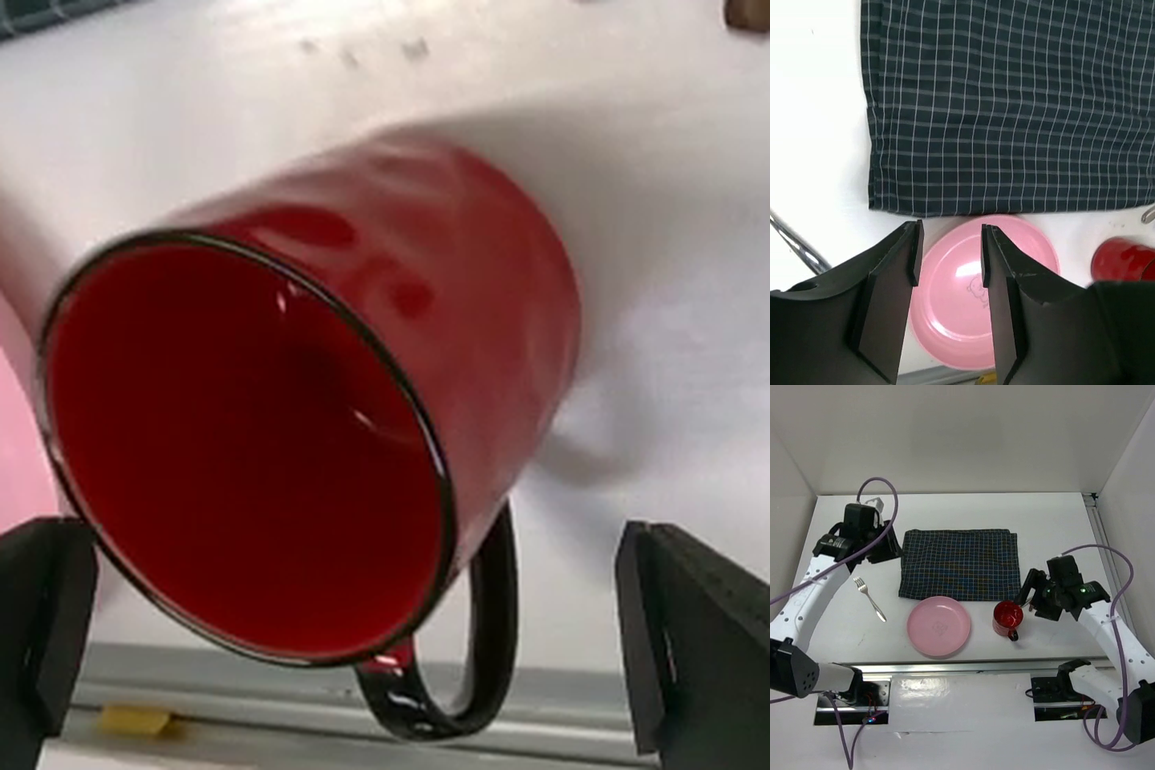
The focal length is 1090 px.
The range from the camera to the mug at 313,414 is 27 cm.
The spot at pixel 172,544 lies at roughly 23 cm from the camera.
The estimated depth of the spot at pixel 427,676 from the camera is 32 cm.
